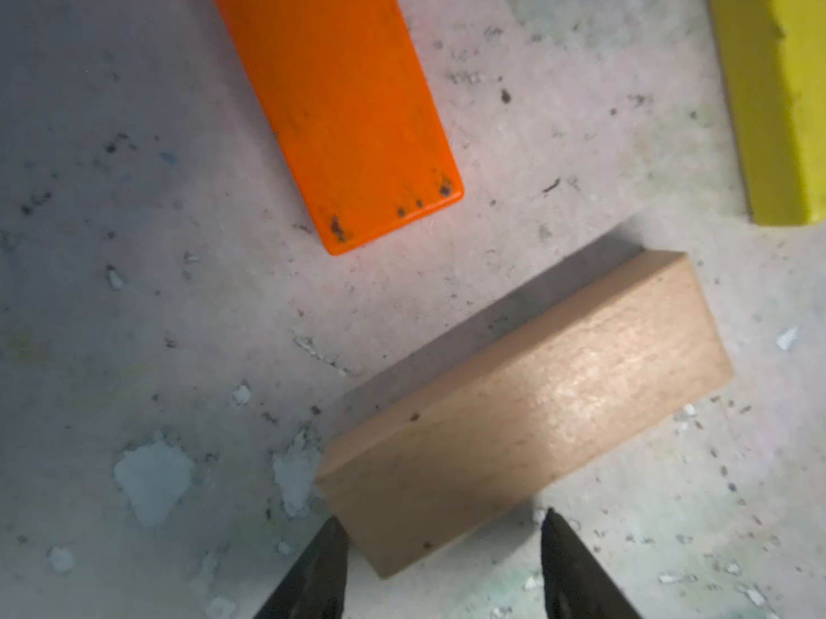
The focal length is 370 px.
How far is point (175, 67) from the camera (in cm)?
7.3
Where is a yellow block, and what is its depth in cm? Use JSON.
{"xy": [824, 20], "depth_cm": 6.9}
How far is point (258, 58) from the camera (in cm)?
6.2
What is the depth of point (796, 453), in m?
0.101
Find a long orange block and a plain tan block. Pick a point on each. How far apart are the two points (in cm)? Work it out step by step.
Long orange block: at (309, 11), depth ≈ 6.1 cm
Plain tan block: at (620, 353), depth ≈ 8.7 cm
Gap in the image plane ≈ 8.4 cm
Depth gap = 8.7 - 6.1 = 2.6 cm
Distance = sqrt(gap in the image plane^2 + depth gap^2) = sqrt(8.4^2 + 2.6^2) = 8.8 cm
